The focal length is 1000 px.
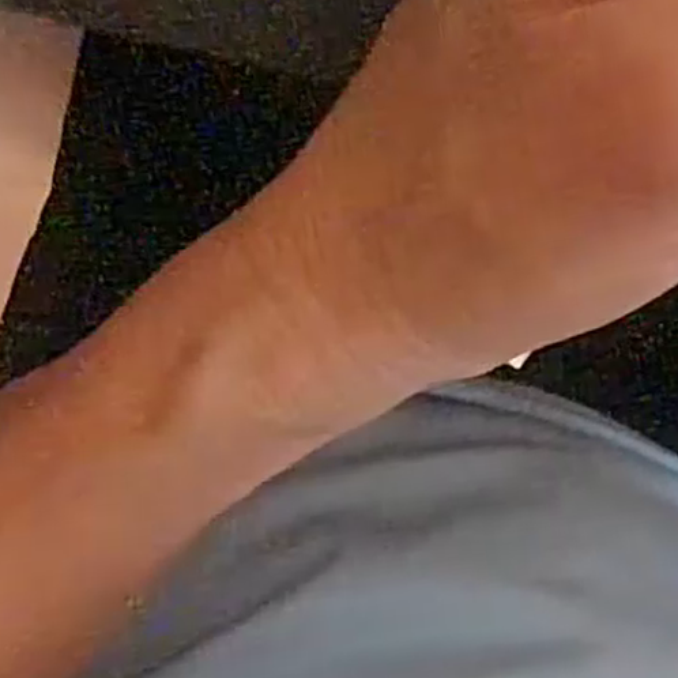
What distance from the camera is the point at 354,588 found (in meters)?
0.265

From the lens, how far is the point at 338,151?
0.465 ft

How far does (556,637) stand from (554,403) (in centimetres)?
9.0

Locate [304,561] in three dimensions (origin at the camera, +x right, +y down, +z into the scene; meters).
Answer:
(-0.008, 0.057, 0.268)

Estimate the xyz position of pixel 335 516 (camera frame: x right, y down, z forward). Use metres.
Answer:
(0.000, 0.047, 0.276)

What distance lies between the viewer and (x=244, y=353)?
142 mm

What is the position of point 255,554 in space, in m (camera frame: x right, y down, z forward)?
(-0.021, 0.055, 0.267)

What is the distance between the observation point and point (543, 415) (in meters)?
0.319

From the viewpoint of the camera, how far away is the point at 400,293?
0.449ft

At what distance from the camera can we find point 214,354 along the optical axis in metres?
0.142

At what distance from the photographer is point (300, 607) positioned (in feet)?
0.858

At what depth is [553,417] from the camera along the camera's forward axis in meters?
0.320

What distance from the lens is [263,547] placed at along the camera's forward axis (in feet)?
0.880
